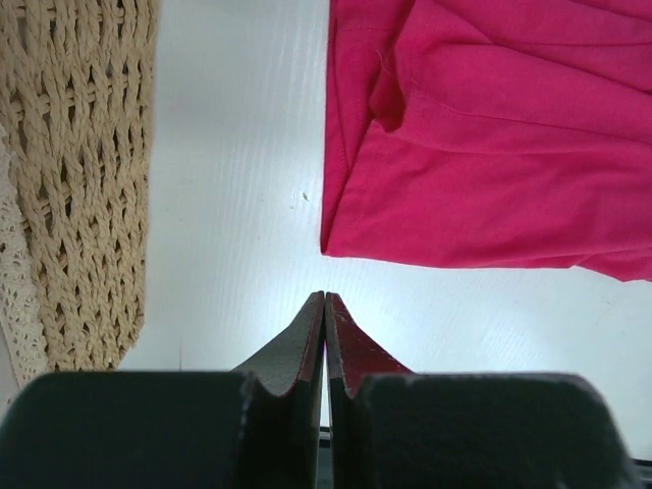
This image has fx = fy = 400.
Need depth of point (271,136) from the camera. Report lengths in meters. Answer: 0.269 meters.
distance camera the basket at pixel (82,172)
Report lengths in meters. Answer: 0.192 meters.
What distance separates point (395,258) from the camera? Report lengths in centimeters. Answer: 30.4 centimeters.
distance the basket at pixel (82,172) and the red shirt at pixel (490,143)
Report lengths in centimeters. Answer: 24.1 centimeters.
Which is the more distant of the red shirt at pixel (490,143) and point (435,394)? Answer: The red shirt at pixel (490,143).
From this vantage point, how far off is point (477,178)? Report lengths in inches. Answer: 10.7 inches.
